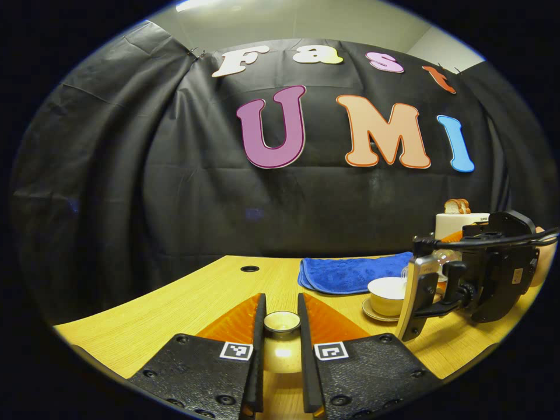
Compute the depth difference, the surface at (353, 202) minus the surface at (295, 103). Tell me briefly. Close to 9.1 cm.
Compute the depth difference, the surface at (316, 186) minus the surface at (332, 264). Tell me briefly. Close to 15.9 cm.
depth from camera for the surface at (363, 167)
Tell me briefly. Around 54.4 cm.
